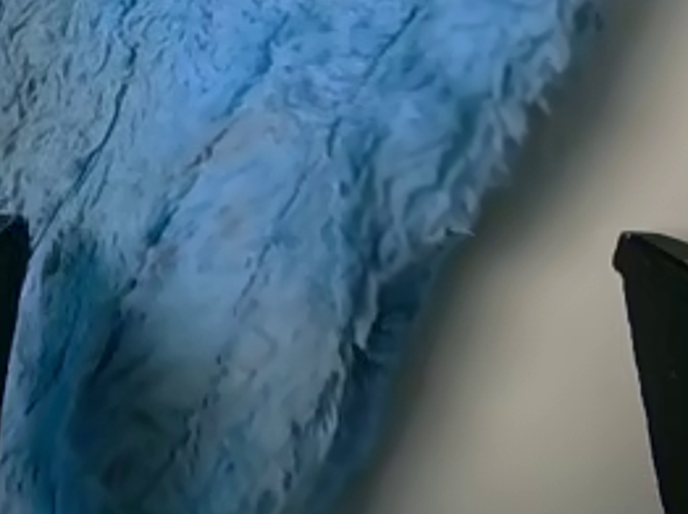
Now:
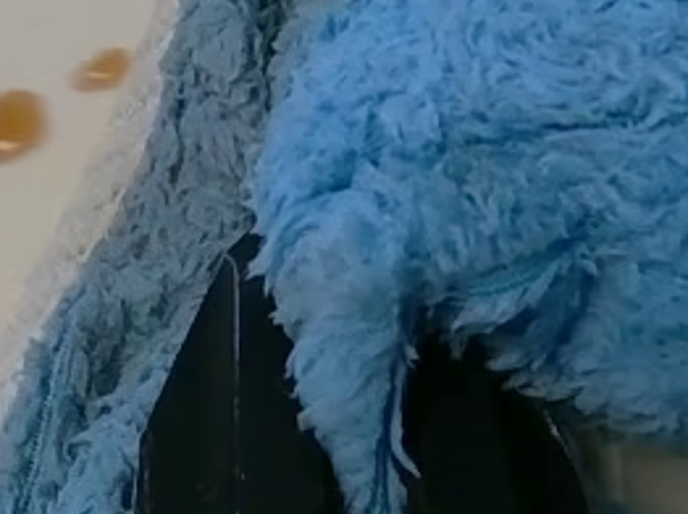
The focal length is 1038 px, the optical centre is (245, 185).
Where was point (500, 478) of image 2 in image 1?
on the gripper
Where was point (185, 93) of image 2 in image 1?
moved
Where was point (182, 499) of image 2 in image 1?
on the gripper
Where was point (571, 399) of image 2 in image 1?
on the gripper
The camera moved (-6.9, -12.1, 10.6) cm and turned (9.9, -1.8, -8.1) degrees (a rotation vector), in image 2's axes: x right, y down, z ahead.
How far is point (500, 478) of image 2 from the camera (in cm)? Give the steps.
Same point in image 1: it moves with the camera, so can't triangulate
Depth by eye ≈ 8.1 cm
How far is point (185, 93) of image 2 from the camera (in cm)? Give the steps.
Same point in image 1: it moved, so can't triangulate
Depth by eye ≈ 12.0 cm
